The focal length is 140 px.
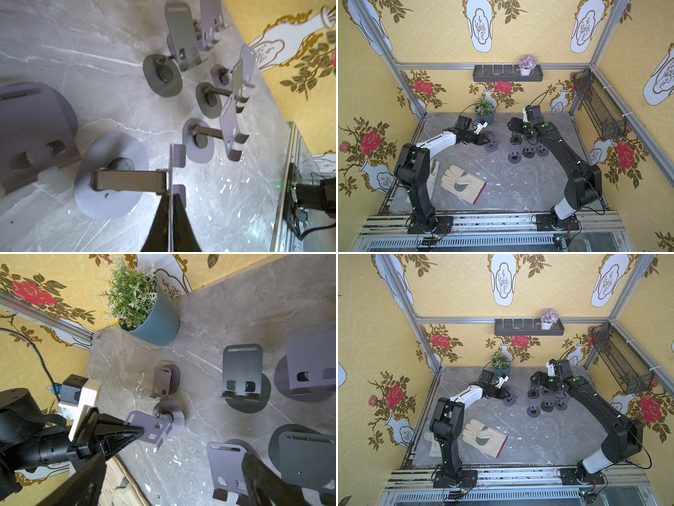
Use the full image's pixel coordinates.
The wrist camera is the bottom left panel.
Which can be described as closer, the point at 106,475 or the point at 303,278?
the point at 303,278

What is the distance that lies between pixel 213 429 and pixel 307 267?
0.358 m

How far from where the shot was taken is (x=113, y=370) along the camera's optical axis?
1.849 feet

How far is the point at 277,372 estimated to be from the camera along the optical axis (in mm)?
264

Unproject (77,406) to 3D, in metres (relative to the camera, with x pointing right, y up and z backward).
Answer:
(-0.136, -0.037, -0.217)

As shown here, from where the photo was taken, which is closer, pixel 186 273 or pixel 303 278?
pixel 303 278

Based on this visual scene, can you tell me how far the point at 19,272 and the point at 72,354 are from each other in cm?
31.7

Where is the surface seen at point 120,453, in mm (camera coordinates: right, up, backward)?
(-151, -217, -454)

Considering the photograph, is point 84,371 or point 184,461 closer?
point 184,461

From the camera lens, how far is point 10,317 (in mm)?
548

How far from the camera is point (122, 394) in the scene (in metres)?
0.504

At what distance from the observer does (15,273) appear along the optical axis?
0.448 metres

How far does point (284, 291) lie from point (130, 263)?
1.229 ft

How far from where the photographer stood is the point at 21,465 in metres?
0.204

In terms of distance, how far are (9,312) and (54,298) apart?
189 millimetres

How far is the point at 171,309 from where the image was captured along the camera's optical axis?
36.9 centimetres

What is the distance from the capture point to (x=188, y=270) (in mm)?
389
